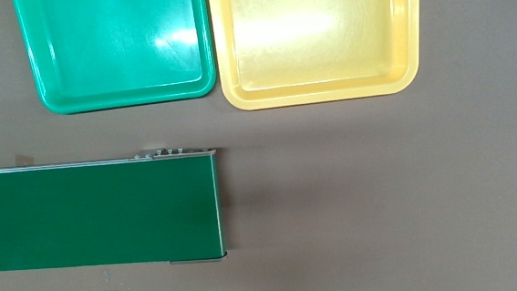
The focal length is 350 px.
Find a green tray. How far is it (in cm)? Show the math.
Location: (115, 26)
Opposite edges: (23, 35), (206, 12)
Size in pixels = sqrt((206 - 23)**2 + (35 - 12)**2) = 184 px
True size ~ 25.0 cm
Distance = focal length * true size / size in pixels = 350 * 25.0 / 184 = 47.6 cm
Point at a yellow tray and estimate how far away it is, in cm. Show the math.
Location: (314, 27)
Opposite edges: (214, 31), (418, 31)
Size in pixels = 418 - 214 = 204 px
True size ~ 26.9 cm
Distance = focal length * true size / size in pixels = 350 * 26.9 / 204 = 46.2 cm
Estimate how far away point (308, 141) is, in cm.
52.7
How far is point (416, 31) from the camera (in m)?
0.462
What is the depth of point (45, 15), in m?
0.488
